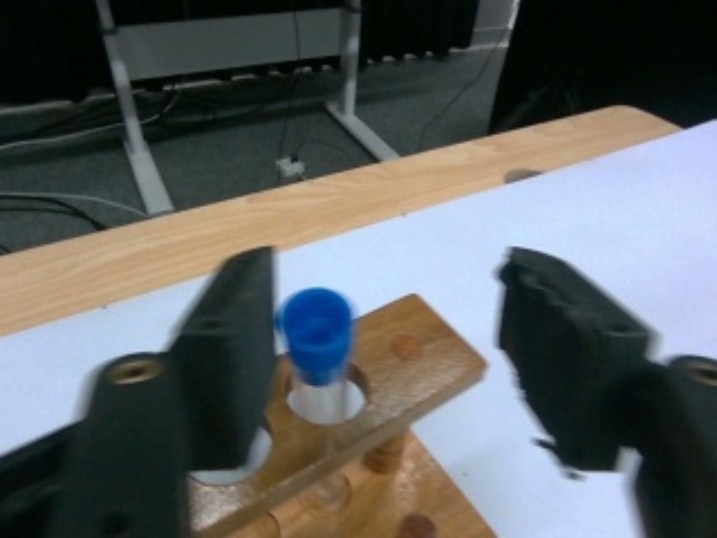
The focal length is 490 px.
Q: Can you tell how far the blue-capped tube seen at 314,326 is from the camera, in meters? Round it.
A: 0.10 meters.
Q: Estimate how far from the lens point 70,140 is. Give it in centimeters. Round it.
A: 158 centimeters.
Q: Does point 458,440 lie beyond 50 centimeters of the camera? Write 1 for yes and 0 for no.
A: 0
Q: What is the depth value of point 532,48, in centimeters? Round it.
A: 133 centimeters.
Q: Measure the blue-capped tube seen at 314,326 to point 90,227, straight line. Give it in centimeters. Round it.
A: 136 centimeters.
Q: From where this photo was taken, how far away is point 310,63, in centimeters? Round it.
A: 207 centimeters.
